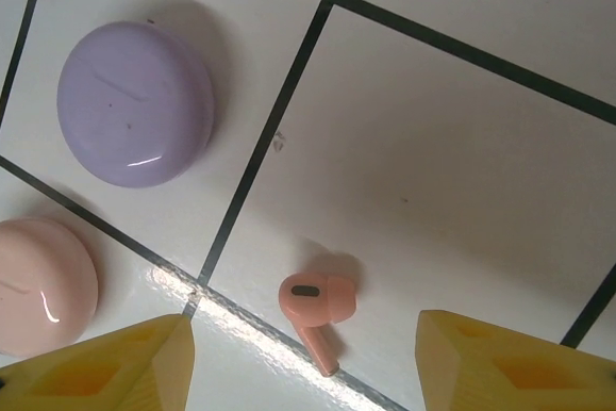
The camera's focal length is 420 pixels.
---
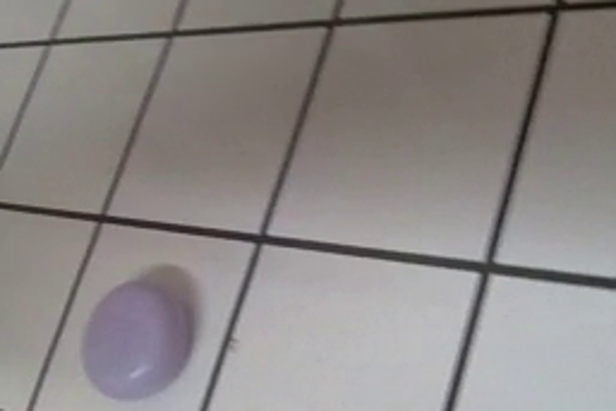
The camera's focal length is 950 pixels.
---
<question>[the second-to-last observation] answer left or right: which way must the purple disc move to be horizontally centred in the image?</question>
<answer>right</answer>
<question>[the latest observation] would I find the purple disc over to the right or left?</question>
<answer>left</answer>
